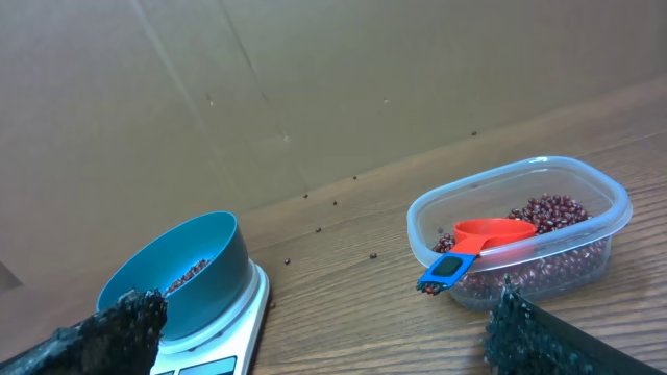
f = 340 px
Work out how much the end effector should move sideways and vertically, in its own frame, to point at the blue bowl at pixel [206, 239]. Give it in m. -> left 0.170; down 0.184
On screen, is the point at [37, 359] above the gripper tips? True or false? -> false
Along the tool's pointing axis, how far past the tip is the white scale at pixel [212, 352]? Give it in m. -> 0.167
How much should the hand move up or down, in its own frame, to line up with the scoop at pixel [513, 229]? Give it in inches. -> down 3.1
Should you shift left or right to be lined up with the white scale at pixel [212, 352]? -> left
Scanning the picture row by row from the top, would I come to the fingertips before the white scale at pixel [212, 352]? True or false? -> true
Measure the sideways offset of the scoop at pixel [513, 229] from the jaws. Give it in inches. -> right 6.0
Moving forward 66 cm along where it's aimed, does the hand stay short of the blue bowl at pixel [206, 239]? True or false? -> false
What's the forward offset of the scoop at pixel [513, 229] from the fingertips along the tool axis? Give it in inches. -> 6.8
